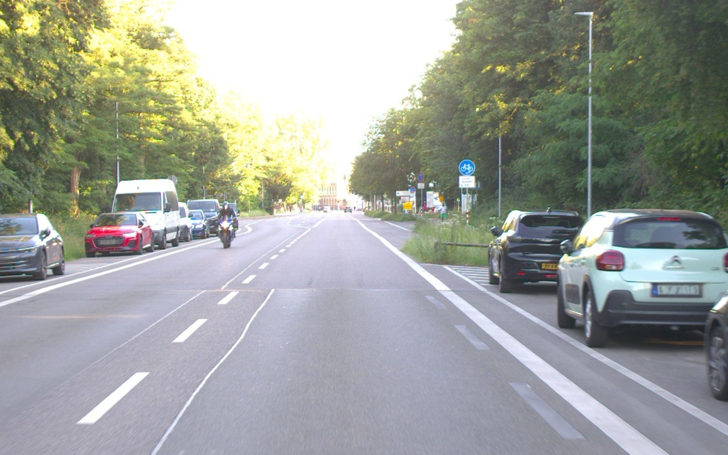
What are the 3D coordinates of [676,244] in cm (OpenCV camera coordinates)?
(325, 18, 1577)

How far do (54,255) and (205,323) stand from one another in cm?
1419

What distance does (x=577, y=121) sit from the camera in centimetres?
6305

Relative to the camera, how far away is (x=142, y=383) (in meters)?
12.7

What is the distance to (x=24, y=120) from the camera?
184ft

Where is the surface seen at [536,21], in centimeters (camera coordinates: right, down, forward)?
(805, -955, 7053)

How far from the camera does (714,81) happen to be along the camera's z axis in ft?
85.0

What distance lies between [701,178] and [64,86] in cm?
2319

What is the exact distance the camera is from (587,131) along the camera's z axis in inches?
2551

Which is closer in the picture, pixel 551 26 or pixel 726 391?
pixel 726 391

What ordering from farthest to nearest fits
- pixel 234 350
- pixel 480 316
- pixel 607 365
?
pixel 480 316
pixel 234 350
pixel 607 365

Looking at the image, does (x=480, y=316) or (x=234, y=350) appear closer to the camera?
(x=234, y=350)

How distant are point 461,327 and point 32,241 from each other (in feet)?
51.8

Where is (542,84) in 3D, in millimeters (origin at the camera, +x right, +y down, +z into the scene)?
(8578, -6844, 72738)

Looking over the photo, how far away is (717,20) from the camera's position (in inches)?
1049

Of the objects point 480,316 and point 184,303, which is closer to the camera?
point 480,316

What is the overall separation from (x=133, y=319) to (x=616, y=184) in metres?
50.3

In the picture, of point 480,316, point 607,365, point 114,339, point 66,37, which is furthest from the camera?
point 66,37

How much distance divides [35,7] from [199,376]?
44.0 m

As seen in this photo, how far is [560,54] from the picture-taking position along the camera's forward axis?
69.9 metres

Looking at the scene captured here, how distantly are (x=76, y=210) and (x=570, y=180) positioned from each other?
83.5 feet

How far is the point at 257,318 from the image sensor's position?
1953 centimetres

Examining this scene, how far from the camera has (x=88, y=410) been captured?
1112 centimetres
